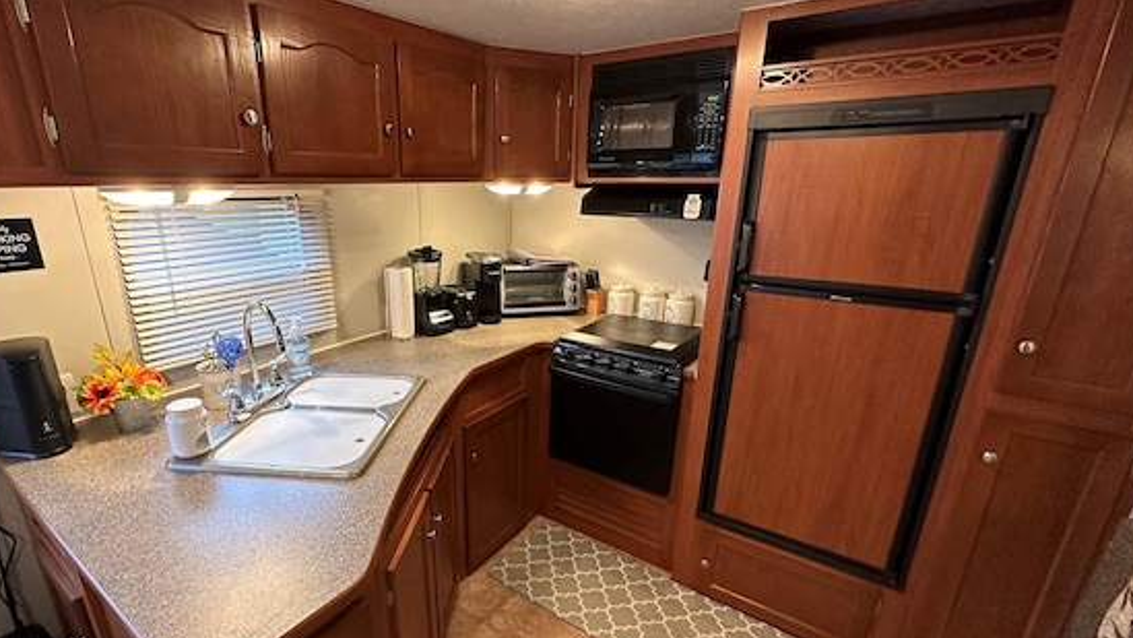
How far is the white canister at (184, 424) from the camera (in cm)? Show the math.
Edges: (186, 397), (186, 459)
True size ≈ 16.5 cm
Apparent size = 459 − 397 = 62 px
Focal length ≈ 520 px
Depth = focal length × true size ÷ apparent size = 520 × 16.5 ÷ 62 = 138.4 cm
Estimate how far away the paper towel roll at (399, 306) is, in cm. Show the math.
Edges: (397, 265), (401, 339)
True size ≈ 34.0 cm
Apparent size = √((401 − 397)² + (339 − 265)²) = 74 px
Depth = focal length × true size ÷ apparent size = 520 × 34.0 ÷ 74 = 238.9 cm
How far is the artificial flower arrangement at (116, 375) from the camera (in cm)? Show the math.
Edges: (78, 388), (167, 387)
True size ≈ 25.7 cm
Apparent size = √((167 − 78)² + (388 − 387)²) = 89 px
Depth = focal length × true size ÷ apparent size = 520 × 25.7 ÷ 89 = 150.2 cm
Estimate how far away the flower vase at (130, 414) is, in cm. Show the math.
Edges: (111, 411), (154, 411)
True size ≈ 13.0 cm
Apparent size = 154 − 111 = 43 px
Depth = focal length × true size ÷ apparent size = 520 × 13.0 ÷ 43 = 157.2 cm
